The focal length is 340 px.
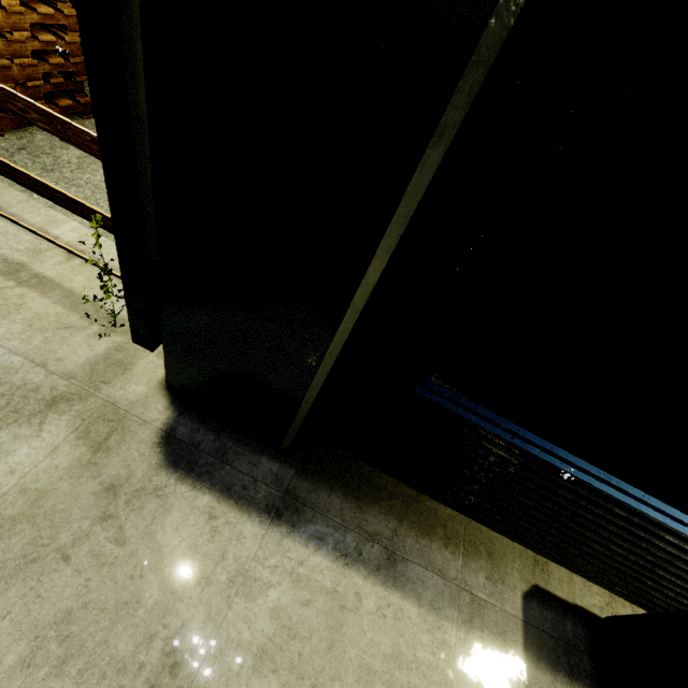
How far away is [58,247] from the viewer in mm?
2867

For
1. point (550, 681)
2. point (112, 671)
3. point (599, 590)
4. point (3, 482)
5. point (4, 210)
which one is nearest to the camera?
point (112, 671)

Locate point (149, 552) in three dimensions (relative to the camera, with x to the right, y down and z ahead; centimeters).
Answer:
(-103, 110, 183)

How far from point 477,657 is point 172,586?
5.88ft

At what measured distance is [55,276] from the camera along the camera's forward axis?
8.80 feet

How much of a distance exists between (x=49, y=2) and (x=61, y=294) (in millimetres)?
3568

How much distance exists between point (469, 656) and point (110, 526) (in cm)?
217

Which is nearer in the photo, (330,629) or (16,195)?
(330,629)

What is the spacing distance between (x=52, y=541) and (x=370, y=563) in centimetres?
173

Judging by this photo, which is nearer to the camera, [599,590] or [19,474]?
[19,474]

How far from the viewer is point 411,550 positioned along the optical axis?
7.48 feet

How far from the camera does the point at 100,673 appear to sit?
1.51 meters

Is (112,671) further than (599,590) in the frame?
No

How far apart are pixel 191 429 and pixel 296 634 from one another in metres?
1.32

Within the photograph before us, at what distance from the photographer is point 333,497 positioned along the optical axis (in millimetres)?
2332

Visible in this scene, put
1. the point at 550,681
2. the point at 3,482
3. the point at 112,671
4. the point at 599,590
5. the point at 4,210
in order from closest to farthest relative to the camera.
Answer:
the point at 112,671
the point at 3,482
the point at 550,681
the point at 599,590
the point at 4,210

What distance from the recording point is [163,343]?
6.72 ft

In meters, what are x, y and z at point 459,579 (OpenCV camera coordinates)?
(0.76, 1.56, 2.27)

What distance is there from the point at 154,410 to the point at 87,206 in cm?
154

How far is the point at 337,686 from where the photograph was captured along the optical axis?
174 centimetres

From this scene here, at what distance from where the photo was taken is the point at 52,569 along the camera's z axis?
1.66 meters

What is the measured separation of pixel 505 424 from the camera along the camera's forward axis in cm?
192

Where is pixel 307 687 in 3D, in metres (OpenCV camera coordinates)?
(-0.18, 1.70, 1.70)
